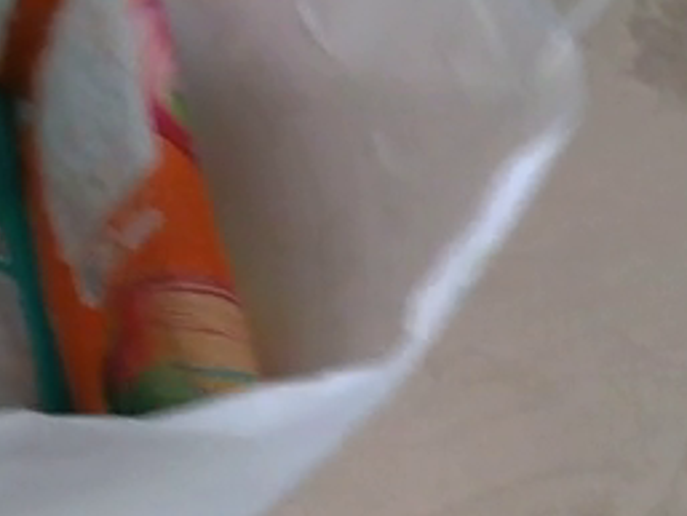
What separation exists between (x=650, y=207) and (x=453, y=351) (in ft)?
0.500

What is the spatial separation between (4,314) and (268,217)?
0.076m

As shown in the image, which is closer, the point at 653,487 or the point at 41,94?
the point at 41,94

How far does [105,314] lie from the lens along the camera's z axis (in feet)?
0.810

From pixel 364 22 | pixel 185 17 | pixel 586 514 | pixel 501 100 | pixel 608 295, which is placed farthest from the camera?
pixel 608 295

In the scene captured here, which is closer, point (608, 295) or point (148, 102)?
point (148, 102)

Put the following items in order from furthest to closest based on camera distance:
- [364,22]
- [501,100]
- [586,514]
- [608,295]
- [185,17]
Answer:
[608,295] > [586,514] > [185,17] > [364,22] > [501,100]

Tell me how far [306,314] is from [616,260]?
0.324m

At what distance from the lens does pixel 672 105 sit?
0.597 metres

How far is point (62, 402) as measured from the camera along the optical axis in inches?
10.81

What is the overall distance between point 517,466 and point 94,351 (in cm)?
25.7

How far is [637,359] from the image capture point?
0.516m

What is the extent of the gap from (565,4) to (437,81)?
41.2 cm

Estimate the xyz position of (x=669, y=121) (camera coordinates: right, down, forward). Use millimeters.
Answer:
(168, -71, 591)

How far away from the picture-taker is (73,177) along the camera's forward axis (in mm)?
251

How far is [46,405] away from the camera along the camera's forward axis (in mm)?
267

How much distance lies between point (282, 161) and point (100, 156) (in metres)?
0.043

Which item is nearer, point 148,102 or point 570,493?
point 148,102

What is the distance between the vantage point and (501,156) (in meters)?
0.183

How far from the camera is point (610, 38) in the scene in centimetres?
59.7

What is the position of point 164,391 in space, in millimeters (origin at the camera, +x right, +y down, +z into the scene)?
(-40, 30, 228)

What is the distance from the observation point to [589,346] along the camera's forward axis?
1.663 feet

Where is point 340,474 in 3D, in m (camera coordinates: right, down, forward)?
(-0.002, 0.087, 0.423)
